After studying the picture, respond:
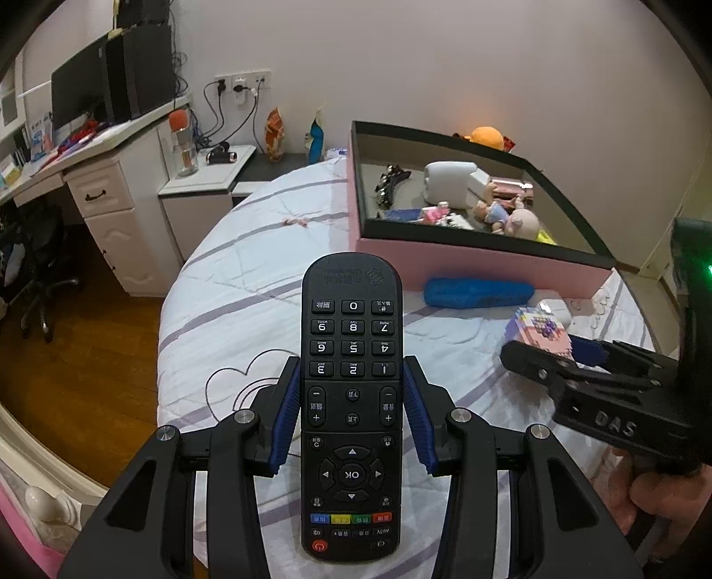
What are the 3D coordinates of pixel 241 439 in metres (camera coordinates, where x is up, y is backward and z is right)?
(-0.042, -0.066, -0.031)

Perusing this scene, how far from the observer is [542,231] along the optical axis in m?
0.262

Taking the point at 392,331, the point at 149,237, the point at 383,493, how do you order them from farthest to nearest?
the point at 149,237
the point at 392,331
the point at 383,493

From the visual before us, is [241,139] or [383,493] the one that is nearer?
[383,493]

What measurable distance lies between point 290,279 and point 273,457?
146 mm

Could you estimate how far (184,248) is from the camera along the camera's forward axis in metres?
1.000

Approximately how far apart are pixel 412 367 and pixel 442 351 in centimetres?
7.8

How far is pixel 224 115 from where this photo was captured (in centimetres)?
90.4

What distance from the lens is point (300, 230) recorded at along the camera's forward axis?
0.235m

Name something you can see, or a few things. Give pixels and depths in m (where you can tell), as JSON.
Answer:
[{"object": "white desk", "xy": [103, 196]}, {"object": "black remote control", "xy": [352, 401], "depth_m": 0.103}]

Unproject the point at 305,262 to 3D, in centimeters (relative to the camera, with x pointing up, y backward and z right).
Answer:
(2.3, -21.0, -3.4)

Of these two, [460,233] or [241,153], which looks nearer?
[460,233]

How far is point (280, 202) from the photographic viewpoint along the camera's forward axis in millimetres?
262

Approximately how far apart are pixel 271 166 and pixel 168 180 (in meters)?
0.425

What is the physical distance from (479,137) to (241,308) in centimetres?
111.0

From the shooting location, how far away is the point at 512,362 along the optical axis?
14.6 centimetres

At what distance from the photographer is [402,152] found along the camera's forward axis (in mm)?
335

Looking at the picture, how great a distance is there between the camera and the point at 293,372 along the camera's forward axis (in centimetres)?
10.4
